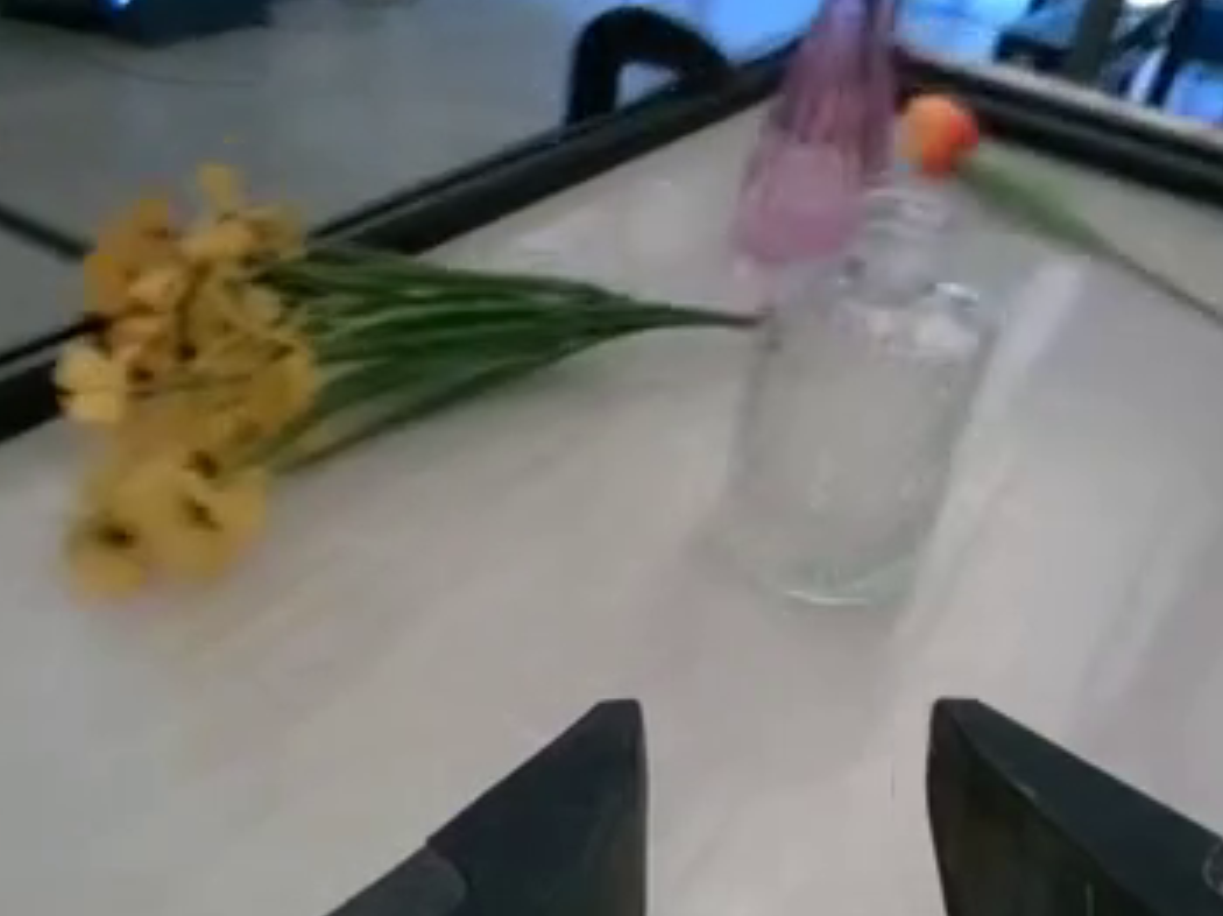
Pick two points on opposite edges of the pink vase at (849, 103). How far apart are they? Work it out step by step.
Physical span ≈ 4.7 cm
Edges: (789, 79), (893, 120)
Apparent span = √((893 - 789)² + (120 - 79)²) = 112 px
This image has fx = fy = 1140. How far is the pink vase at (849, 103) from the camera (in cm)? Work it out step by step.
Depth = focal length · physical span / apparent span = 1140 · 4.7 / 112 = 47.8 cm
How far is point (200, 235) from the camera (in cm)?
35.1
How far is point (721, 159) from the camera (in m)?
0.608
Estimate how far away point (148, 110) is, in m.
2.631
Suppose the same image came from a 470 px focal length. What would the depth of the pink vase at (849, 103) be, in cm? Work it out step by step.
Depth = focal length · physical span / apparent span = 470 · 4.7 / 112 = 19.7 cm
